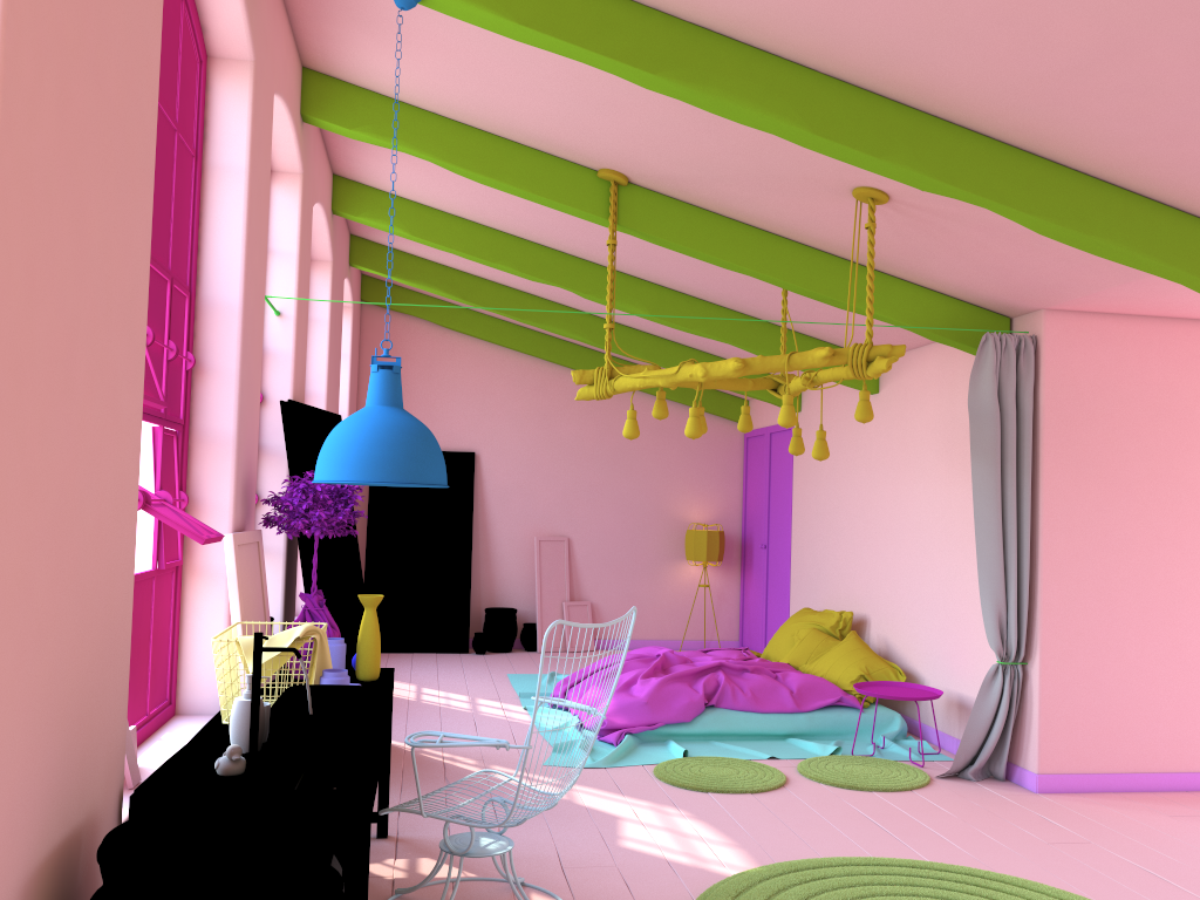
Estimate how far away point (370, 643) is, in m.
4.688
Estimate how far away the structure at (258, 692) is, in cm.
331.5
